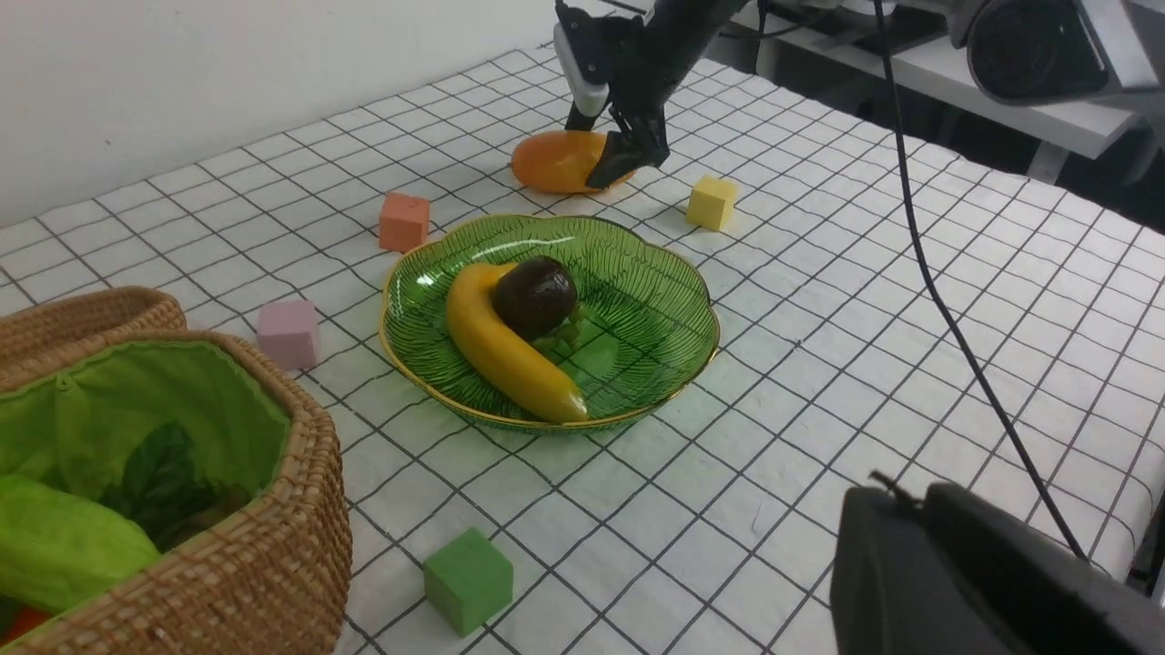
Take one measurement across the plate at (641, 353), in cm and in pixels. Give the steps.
Real span ~ 25.2 cm
Edges: (381, 321), (719, 328)
Apparent span = sqrt((719 - 381)**2 + (328 - 321)**2) = 338 px
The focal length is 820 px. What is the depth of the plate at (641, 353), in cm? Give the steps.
Distance from the camera = focal length * real span / apparent span = 820 * 25.2 / 338 = 61.1 cm
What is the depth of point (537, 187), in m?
0.83
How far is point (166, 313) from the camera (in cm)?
51.2
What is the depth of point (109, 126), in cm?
76.0
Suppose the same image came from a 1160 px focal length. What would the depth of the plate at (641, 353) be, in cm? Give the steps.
Distance from the camera = focal length * real span / apparent span = 1160 * 25.2 / 338 = 86.5 cm
